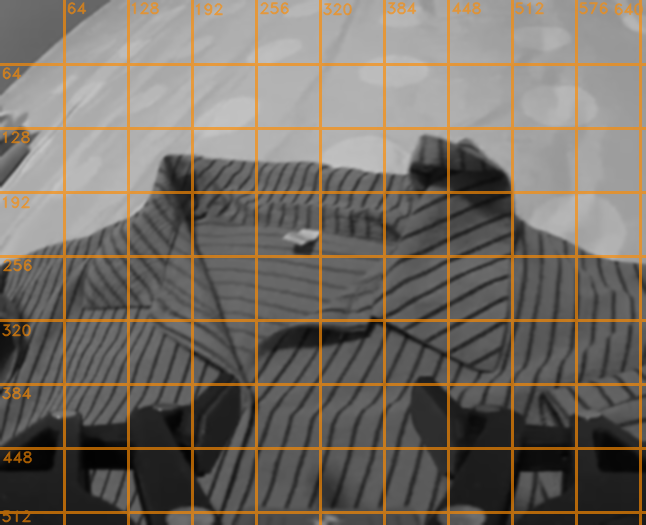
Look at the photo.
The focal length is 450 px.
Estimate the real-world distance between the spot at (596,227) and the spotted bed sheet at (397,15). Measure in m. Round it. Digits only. 0.40
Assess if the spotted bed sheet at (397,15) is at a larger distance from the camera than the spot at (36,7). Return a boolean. False
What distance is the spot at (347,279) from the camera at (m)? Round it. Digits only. 0.28
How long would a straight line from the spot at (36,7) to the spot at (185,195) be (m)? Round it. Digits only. 2.00
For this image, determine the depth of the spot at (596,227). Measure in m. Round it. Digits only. 0.26
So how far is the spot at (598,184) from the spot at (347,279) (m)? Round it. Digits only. 0.19
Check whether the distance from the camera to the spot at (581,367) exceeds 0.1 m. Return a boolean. True
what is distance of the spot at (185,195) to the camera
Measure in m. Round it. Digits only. 0.34
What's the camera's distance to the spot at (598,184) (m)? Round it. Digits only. 0.28
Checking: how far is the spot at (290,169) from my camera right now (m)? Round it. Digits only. 0.35
